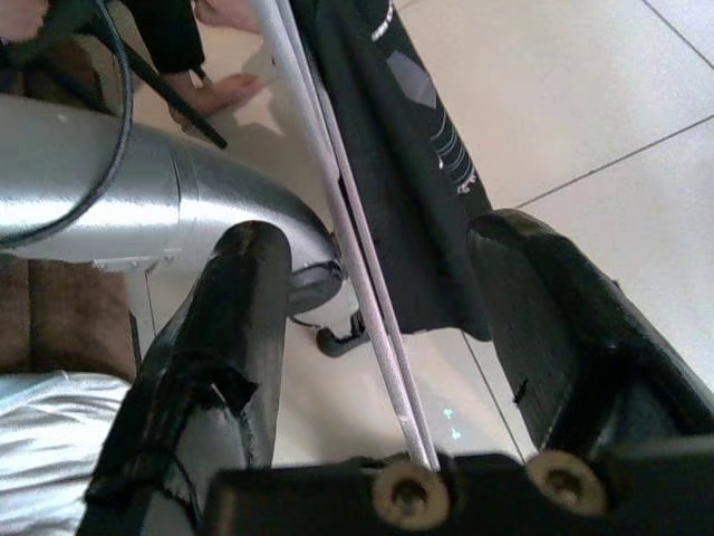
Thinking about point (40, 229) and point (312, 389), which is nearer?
point (40, 229)

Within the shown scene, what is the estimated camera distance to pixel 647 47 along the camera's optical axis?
0.723 metres

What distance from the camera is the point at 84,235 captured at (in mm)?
241

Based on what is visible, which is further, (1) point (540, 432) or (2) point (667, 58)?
(2) point (667, 58)

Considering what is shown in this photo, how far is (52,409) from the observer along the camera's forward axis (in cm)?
60.8

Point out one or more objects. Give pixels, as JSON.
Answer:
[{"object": "black garment", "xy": [406, 144]}]

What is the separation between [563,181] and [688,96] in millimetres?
217

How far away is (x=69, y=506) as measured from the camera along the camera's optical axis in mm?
594

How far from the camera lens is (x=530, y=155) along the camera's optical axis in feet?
2.387

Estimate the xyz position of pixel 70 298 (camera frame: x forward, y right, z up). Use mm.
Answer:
(774, -499, -65)

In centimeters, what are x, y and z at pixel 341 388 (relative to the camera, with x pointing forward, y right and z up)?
(74.7, -2.8, -21.0)

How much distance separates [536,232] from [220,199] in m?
0.248

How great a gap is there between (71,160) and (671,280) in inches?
26.55

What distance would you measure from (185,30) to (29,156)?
2.572ft

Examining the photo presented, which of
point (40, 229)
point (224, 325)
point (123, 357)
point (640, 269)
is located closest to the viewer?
point (224, 325)

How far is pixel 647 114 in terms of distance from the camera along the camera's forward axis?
685mm

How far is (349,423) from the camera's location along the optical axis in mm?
725

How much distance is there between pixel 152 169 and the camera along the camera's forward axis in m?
0.257
